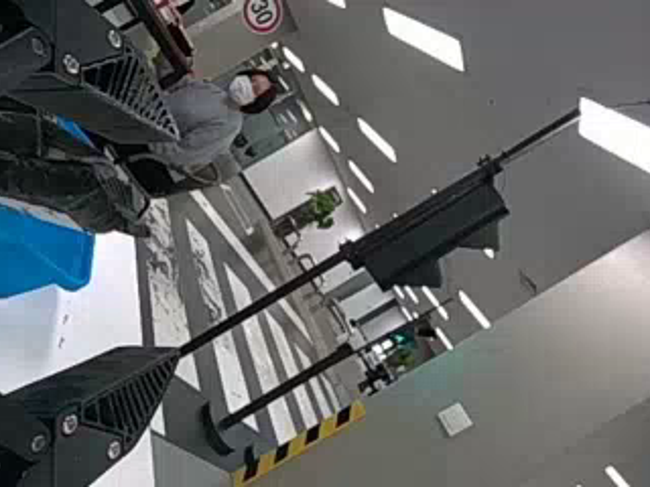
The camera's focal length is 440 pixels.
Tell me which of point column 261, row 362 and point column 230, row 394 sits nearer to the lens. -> Point column 230, row 394
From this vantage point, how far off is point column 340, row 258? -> Approximately 2.04 metres
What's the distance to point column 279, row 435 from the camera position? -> Approximately 3.45 metres
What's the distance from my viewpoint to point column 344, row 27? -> Approximately 5.58 metres
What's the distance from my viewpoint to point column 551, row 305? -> Approximately 2.30 metres
